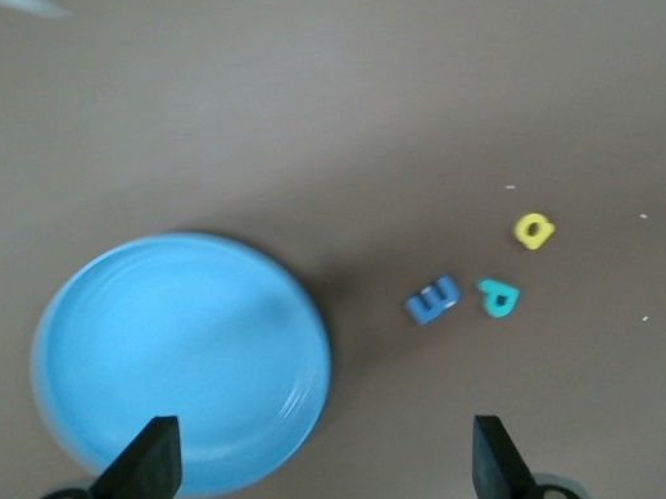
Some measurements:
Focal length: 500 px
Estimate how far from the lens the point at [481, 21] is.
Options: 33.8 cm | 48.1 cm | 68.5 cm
33.8 cm
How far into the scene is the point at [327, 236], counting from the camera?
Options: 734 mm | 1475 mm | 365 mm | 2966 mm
365 mm
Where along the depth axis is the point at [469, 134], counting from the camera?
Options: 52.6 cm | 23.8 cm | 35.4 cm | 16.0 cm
35.4 cm
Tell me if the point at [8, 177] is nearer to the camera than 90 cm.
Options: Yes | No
Yes
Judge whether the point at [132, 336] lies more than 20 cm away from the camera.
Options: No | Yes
Yes
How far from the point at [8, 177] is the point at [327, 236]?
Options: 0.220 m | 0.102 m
0.220 m
